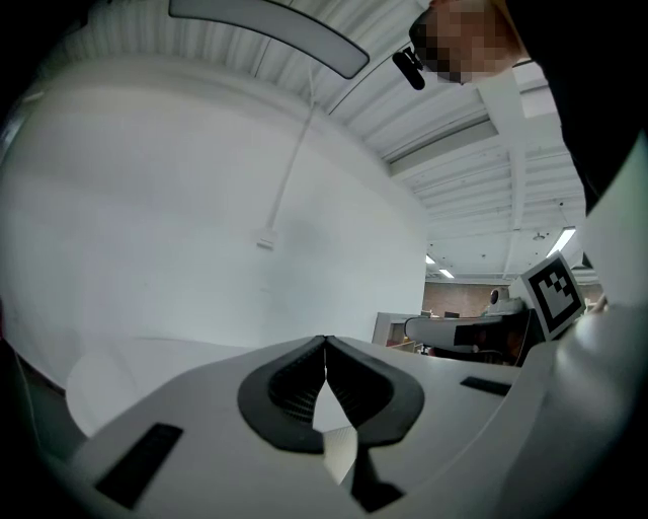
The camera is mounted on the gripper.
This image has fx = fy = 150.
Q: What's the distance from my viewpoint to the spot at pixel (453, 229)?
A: Approx. 215.5 cm.
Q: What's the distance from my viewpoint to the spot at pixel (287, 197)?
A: Approx. 87.6 cm.
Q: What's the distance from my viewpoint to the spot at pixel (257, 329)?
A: Approx. 75.9 cm.
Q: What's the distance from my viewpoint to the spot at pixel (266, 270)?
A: Approx. 80.1 cm.
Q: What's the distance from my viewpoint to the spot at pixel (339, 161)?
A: Approx. 111.3 cm.
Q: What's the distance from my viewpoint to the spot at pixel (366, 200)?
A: Approx. 125.6 cm.
